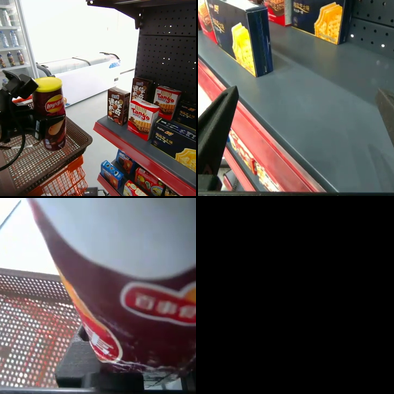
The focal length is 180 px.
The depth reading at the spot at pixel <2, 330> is 18.7 inches.
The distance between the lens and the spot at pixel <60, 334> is 17.4 inches.
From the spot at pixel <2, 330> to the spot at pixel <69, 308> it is 6.7 inches.
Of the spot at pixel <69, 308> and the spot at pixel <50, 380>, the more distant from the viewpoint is the spot at pixel <69, 308>.
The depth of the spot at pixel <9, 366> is 17.1 inches.
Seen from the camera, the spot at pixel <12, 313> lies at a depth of 19.1 inches.
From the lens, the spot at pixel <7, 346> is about 17.9 inches away.
